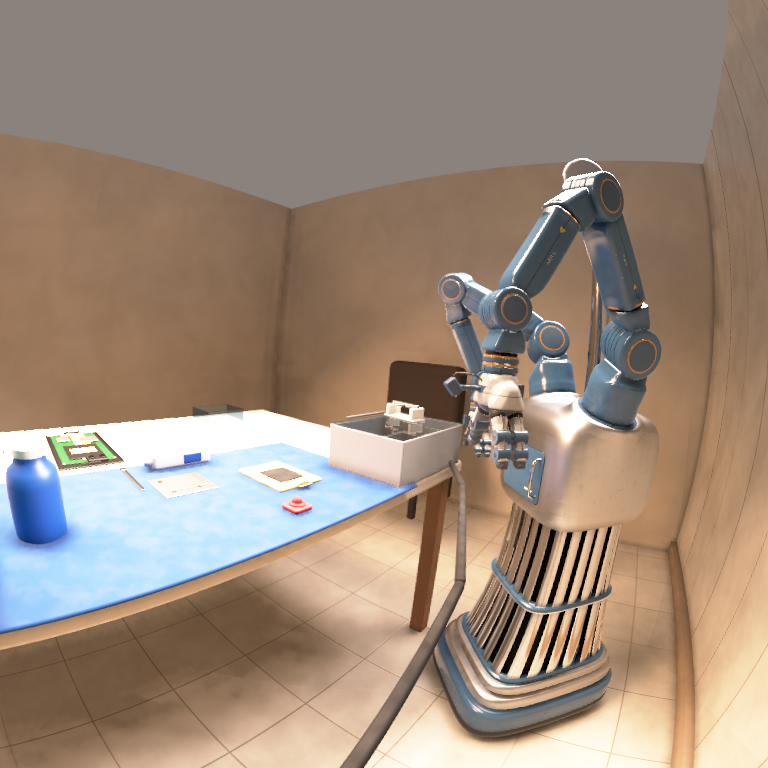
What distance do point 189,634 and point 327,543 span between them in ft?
3.223

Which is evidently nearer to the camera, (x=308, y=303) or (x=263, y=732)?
(x=263, y=732)

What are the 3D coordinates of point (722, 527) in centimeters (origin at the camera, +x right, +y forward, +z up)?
(135.6, 106.7, -57.5)

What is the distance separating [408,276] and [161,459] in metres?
2.372

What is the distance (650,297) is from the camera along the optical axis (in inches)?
74.81

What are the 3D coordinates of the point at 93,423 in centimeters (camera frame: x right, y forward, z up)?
(-217.6, 234.6, -29.6)

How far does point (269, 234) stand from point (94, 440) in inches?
117.77

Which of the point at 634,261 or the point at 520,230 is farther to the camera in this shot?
the point at 520,230

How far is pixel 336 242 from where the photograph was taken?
3299 mm

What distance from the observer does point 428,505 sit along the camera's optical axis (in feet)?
4.183

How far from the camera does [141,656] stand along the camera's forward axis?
92.0 cm

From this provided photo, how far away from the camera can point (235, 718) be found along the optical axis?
78.2 centimetres

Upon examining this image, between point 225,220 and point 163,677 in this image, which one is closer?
point 163,677

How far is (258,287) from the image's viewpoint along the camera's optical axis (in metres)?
3.492

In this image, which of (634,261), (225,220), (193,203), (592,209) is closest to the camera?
(592,209)

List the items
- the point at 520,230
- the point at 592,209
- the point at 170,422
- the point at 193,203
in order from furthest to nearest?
the point at 193,203 → the point at 520,230 → the point at 170,422 → the point at 592,209

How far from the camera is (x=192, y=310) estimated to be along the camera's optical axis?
2.963 meters

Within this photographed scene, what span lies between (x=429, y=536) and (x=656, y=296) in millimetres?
1892

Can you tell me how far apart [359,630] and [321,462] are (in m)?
0.750

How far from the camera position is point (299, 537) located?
2.167 ft

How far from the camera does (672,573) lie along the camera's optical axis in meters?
1.535

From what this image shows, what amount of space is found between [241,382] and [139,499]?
2.912 m

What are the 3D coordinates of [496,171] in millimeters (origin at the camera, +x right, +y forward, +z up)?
(802, 2417, 1516)
